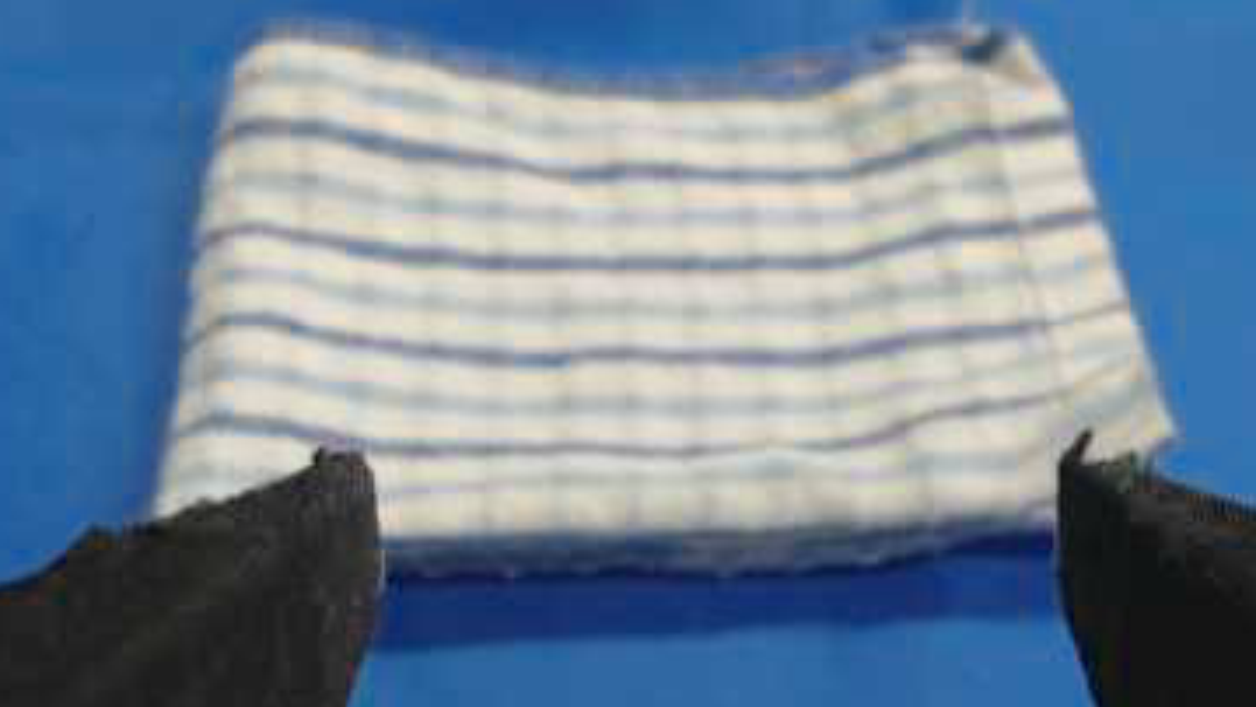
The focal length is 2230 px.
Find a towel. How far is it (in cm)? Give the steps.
Pixel: (788, 313)
Edges: (194, 297), (1124, 297)
Size in pixels = 1124 − 194 = 930 px
Physical size ≈ 18.6 cm
Depth = focal length × physical size ÷ size in pixels = 2230 × 18.6 ÷ 930 = 44.6 cm
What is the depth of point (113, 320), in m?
0.454
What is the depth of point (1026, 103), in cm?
47.8
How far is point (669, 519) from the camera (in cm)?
40.4
